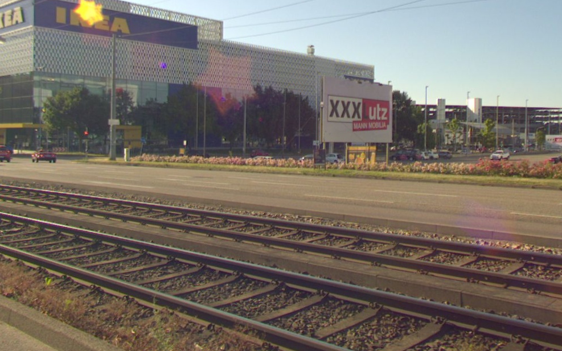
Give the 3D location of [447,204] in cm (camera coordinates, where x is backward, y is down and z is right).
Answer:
(-1439, 69, 419)

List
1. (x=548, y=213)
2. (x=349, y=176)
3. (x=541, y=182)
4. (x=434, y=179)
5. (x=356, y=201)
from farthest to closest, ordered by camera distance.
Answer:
(x=349, y=176)
(x=434, y=179)
(x=541, y=182)
(x=356, y=201)
(x=548, y=213)

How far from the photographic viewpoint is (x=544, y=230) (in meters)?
10.0

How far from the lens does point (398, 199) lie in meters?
15.8

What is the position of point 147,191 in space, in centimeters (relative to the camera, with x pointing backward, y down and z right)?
(-1755, 48, -410)

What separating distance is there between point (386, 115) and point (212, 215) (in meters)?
31.6

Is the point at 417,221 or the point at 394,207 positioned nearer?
the point at 417,221

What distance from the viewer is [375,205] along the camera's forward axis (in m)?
14.2

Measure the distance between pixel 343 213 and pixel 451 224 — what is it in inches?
101

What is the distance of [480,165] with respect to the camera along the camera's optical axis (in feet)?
98.5

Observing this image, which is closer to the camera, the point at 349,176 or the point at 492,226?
the point at 492,226

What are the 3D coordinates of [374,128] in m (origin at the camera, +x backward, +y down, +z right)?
(-40.88, -3.34, 6.82)

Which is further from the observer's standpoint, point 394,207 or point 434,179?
point 434,179

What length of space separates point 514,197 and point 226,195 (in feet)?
28.0

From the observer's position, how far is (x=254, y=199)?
51.2 feet

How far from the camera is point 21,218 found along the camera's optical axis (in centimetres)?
1129

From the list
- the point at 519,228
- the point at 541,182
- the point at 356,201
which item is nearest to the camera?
the point at 519,228

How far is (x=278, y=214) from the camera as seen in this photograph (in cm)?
1227

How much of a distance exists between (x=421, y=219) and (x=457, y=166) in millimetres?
19997

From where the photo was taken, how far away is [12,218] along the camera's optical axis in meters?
11.5

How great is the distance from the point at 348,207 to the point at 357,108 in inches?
1060

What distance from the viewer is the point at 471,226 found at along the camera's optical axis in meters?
10.5

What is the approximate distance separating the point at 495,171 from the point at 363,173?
22.2 feet
